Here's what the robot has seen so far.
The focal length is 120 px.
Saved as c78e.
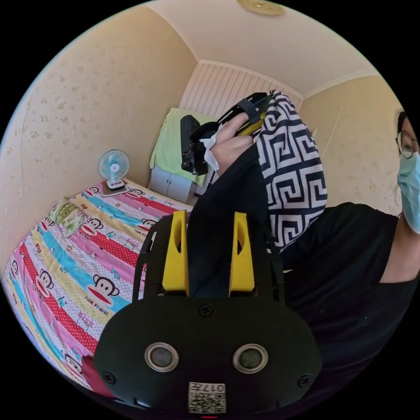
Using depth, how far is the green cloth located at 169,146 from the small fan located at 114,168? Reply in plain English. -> Around 108.9 cm, point to point.
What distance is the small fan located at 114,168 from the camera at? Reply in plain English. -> Its depth is about 97.6 cm.
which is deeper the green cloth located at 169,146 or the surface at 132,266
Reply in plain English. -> It would be the green cloth located at 169,146.
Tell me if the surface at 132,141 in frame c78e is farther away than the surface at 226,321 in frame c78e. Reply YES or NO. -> YES
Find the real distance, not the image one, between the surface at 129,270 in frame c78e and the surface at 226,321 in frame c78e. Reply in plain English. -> Approximately 84.1 cm.
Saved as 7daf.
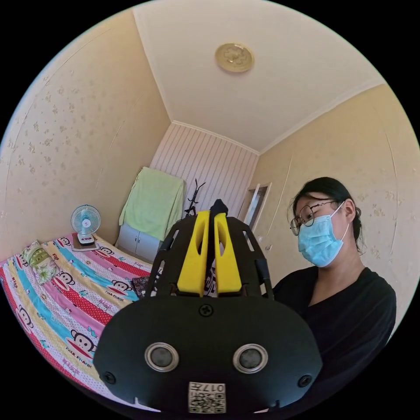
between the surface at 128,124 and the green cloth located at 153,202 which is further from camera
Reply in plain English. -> The green cloth located at 153,202 is the farther one.
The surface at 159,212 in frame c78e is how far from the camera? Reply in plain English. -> I'd estimate 112.0 cm.
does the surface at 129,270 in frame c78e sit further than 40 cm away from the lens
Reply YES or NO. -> YES
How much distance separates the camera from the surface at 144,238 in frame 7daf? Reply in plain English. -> Its depth is about 193.1 cm.
